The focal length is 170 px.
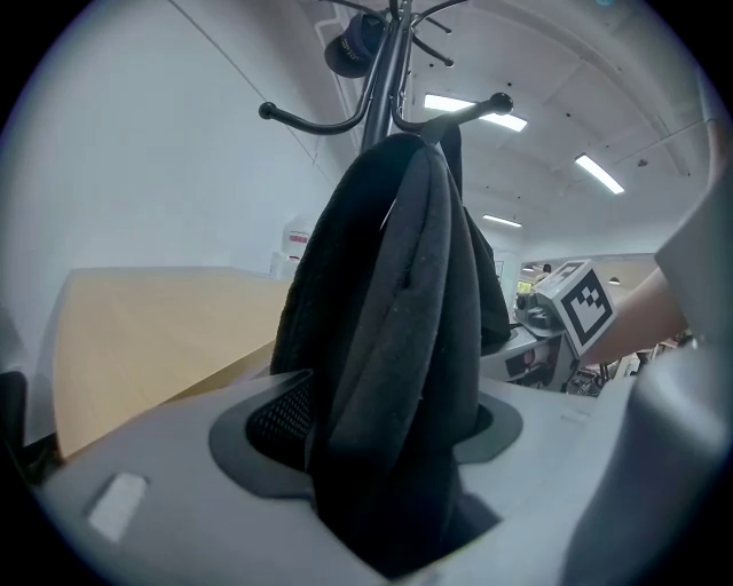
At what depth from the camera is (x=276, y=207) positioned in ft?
4.664

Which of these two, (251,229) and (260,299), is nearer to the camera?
(260,299)

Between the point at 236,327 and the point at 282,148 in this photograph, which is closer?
the point at 236,327

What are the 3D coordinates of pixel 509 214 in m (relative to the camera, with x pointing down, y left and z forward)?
(-2.138, -3.933, 3.826)

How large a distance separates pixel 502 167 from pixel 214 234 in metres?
4.794

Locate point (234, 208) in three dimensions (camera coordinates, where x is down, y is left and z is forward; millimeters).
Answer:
(-583, 958, 978)

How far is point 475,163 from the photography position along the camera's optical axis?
283.9cm

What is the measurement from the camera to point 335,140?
81.91 inches

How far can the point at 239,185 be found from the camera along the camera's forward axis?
96.0cm

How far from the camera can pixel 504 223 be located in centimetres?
391.9

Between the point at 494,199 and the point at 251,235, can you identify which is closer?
the point at 251,235

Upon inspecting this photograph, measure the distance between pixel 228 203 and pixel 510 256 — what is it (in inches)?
230.32

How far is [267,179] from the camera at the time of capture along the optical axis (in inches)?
47.20

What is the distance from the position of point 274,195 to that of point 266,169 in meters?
0.241

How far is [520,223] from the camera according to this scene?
3.792 m

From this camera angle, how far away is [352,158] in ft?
9.556

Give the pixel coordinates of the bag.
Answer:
(401,286)

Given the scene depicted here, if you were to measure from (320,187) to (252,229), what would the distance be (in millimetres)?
1296
